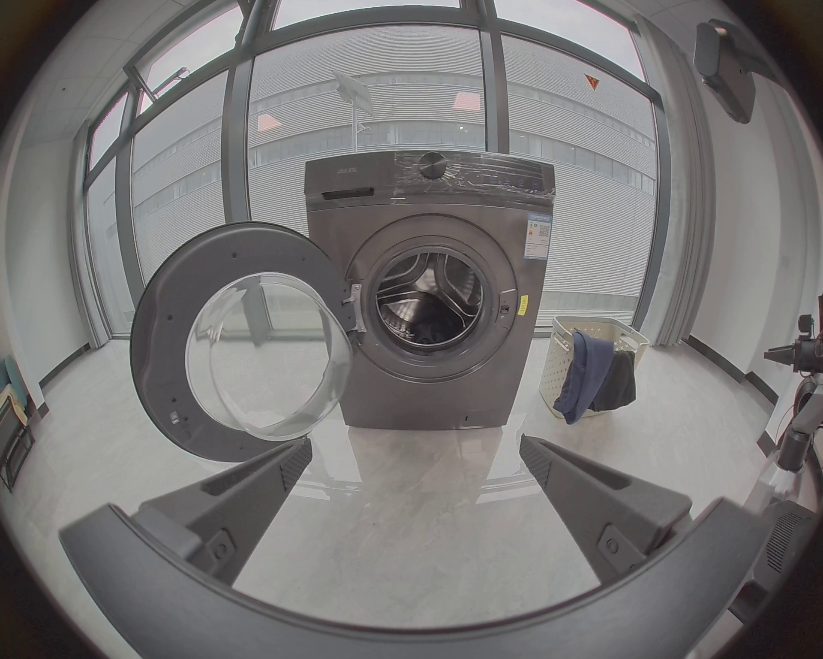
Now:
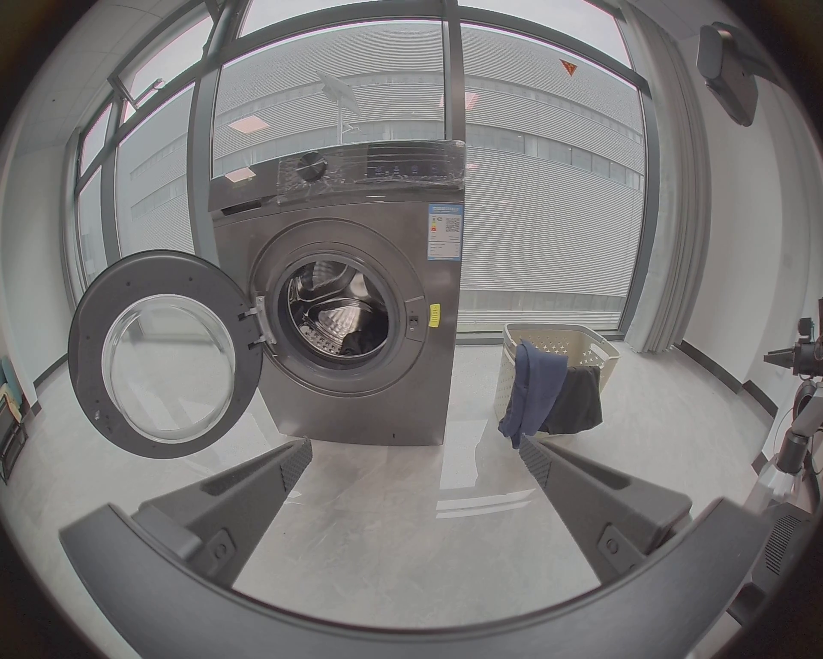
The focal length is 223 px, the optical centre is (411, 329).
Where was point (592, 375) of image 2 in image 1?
[629, 358]
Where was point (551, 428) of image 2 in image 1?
[596, 406]
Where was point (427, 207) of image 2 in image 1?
[527, 214]
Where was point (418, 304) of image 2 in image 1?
[510, 295]
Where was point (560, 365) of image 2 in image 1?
[608, 349]
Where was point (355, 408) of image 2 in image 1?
[436, 393]
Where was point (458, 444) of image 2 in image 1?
[517, 425]
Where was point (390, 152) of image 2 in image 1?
[501, 165]
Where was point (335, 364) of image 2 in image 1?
[419, 351]
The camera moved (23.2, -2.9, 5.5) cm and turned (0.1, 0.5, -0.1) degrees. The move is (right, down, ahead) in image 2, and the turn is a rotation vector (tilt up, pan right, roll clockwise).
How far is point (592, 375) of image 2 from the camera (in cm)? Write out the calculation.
In image 1: (629, 358)
Lens distortion: too large to triangulate
Depth by eye ≈ 53.1 cm
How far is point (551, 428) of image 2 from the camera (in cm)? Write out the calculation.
In image 1: (596, 406)
Lens distortion: too large to triangulate
Depth by eye ≈ 59.5 cm
